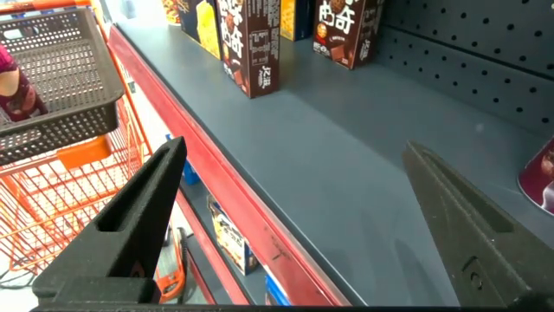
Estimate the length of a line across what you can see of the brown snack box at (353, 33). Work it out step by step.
Actual size ≈ 9.1 cm
Endpoints: (314, 32), (376, 35)
Apparent size = √((376 − 314)² + (35 − 32)²) = 62 px
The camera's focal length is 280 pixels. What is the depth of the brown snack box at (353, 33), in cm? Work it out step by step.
Depth = focal length × actual size ÷ apparent size = 280 × 9.1 ÷ 62 = 41.1 cm
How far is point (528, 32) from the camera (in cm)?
28.7
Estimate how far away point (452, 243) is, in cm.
8.8
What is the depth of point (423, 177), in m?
0.105
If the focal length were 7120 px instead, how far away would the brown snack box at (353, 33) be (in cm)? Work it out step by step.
Depth = focal length × actual size ÷ apparent size = 7120 × 9.1 ÷ 62 = 1045.0 cm
